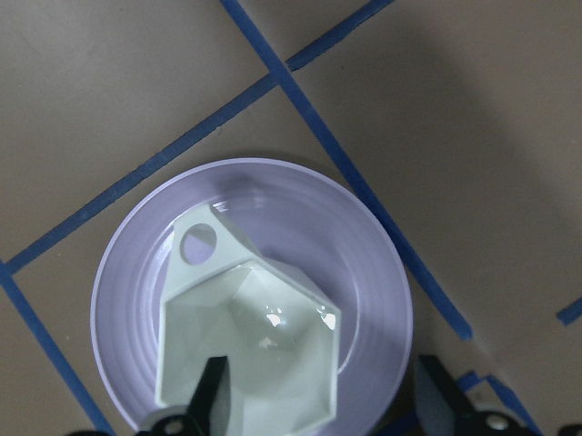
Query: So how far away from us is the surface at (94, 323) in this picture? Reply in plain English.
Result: Measured from the camera, the surface at (94, 323) is 0.263 m away.
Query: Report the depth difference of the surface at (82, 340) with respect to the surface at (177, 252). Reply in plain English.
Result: Subtracting the depth of the surface at (177, 252) from that of the surface at (82, 340) gives 0.102 m.
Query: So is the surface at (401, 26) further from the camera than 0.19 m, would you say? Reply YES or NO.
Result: YES
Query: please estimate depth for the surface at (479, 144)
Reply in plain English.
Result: The camera depth at the surface at (479, 144) is 0.277 m.
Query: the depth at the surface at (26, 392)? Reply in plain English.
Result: The distance between the lens and the surface at (26, 392) is 0.293 m.
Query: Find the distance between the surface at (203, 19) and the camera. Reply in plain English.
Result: In this image, the depth of the surface at (203, 19) is roughly 0.285 m.
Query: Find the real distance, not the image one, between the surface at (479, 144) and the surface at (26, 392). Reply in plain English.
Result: distance from the surface at (479, 144) to the surface at (26, 392) is roughly 0.354 m
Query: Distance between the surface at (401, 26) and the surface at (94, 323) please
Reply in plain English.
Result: A string stretched from the surface at (401, 26) to the surface at (94, 323) would measure 0.277 m.
